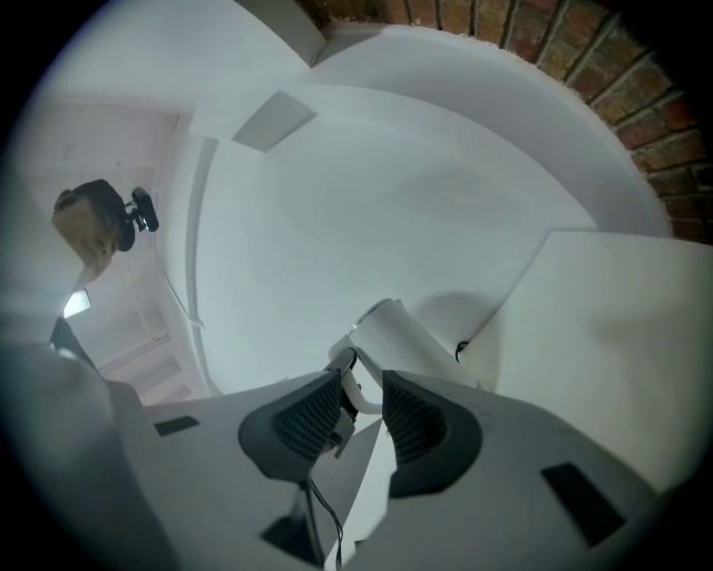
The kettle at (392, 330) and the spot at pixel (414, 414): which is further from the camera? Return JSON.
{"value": "kettle at (392, 330)"}

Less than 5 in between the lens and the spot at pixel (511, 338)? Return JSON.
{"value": false}

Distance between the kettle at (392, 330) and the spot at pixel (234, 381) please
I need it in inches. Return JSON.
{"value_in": 53.8}

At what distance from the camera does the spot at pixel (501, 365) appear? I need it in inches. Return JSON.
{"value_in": 9.0}

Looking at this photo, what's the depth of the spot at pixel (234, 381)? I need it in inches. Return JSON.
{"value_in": 38.2}

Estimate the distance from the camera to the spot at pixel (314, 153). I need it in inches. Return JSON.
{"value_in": 14.8}

